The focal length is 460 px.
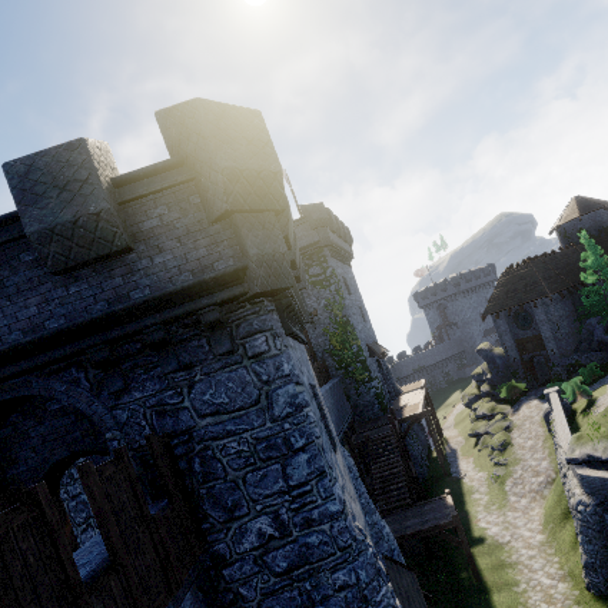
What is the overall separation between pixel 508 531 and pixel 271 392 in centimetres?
2047

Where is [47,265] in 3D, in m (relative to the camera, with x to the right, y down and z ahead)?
(-4.10, -0.56, 7.97)

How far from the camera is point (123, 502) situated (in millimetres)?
6001

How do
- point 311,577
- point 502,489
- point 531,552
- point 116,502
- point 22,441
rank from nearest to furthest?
1. point 116,502
2. point 311,577
3. point 22,441
4. point 531,552
5. point 502,489

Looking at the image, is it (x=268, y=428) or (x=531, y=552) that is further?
(x=531, y=552)

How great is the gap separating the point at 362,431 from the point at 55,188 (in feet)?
87.4

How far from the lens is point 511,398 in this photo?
37966 millimetres

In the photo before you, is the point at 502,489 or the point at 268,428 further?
the point at 502,489

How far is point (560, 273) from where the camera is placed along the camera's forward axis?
37.7 m

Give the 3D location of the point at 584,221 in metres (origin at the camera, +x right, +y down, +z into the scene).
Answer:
(27.76, -8.05, 43.98)

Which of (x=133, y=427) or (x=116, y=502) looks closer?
(x=116, y=502)

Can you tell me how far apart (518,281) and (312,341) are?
18698 mm

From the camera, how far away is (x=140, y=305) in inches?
320

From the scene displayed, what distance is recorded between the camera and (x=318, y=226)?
117 feet

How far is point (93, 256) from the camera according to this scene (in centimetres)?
799

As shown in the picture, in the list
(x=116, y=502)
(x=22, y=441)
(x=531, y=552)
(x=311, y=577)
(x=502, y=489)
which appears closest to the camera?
(x=116, y=502)

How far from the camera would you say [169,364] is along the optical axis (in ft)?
27.3

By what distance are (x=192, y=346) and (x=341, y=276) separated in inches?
1181

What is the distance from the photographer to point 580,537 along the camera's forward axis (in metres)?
15.6

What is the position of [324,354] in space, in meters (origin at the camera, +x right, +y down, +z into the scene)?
(1.69, 4.11, 35.93)

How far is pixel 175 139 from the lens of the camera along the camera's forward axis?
8495mm

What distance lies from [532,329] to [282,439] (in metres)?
35.4

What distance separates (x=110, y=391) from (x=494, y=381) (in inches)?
1502
